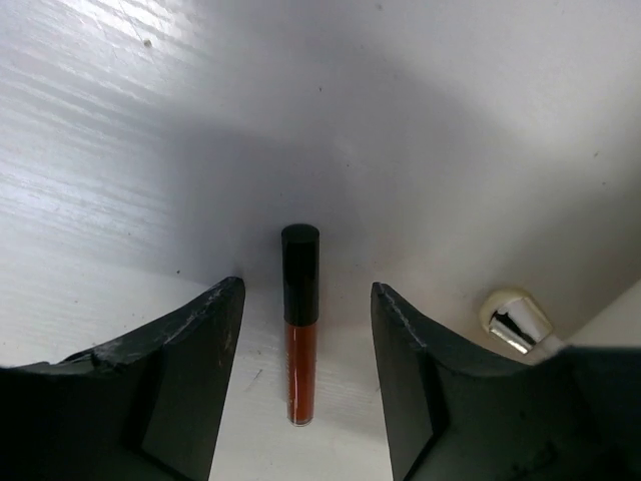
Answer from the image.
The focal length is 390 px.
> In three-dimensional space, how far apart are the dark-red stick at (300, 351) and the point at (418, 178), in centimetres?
8.2
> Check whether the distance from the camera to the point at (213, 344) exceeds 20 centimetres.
nope
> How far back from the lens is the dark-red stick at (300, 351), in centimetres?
16.1
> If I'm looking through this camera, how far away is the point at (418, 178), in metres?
0.141
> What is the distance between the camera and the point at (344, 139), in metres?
0.128
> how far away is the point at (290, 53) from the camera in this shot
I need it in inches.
4.4
